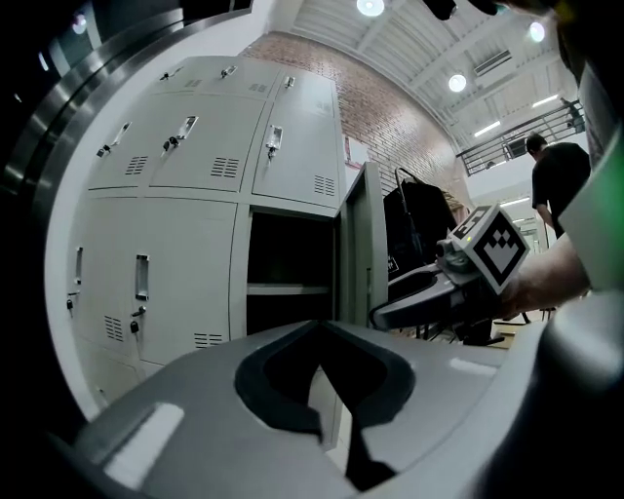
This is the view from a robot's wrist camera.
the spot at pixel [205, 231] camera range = 29.8 centimeters.
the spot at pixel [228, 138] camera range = 33.9 centimeters.
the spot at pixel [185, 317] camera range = 25.4 centimeters.
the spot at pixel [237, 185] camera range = 33.8 centimeters.
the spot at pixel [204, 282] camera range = 28.4 centimeters.
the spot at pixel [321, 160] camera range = 44.6 centimeters.
